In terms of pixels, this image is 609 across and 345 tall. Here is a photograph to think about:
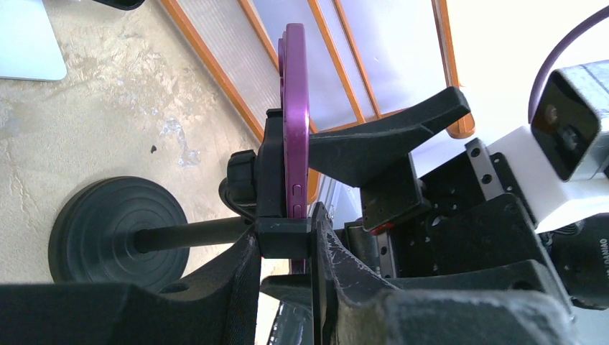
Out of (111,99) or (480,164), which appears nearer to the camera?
(480,164)

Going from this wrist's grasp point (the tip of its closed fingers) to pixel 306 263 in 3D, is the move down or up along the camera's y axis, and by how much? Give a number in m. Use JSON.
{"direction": "down", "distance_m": 0.019}

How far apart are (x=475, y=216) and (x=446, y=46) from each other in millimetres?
323

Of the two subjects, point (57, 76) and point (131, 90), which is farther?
point (131, 90)

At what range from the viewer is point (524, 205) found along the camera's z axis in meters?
0.157

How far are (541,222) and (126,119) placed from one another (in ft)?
1.044

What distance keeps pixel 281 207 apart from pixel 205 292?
0.215 ft

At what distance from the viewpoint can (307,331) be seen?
0.483 metres

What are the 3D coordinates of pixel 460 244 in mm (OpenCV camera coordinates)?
(81, 37, 163)

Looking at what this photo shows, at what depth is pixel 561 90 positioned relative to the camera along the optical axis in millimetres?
139

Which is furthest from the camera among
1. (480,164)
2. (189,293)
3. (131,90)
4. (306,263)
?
(131,90)

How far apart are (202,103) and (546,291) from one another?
0.370 m

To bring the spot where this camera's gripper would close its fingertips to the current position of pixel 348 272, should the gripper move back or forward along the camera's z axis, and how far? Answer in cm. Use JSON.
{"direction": "back", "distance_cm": 6.1}

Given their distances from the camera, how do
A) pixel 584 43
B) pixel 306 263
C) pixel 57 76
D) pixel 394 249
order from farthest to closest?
pixel 584 43 > pixel 57 76 > pixel 394 249 > pixel 306 263

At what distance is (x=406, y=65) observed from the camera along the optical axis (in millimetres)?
636

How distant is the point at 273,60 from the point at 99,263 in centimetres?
43.7

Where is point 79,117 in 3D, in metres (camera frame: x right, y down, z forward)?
(-0.183, -0.046, 0.243)

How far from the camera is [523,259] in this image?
0.138m

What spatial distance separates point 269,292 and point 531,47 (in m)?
0.666

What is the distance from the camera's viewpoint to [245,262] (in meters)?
0.094

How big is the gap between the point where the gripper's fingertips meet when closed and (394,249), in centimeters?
8.4

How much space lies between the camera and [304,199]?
0.420ft

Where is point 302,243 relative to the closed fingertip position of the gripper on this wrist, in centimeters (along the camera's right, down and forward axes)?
(0.5, 0.5, -1.3)

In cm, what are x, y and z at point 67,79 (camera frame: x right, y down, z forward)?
(-19.0, -7.6, 24.0)

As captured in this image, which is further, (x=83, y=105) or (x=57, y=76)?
(x=83, y=105)

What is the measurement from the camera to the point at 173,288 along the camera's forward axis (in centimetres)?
7.4

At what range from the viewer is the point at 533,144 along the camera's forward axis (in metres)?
0.160
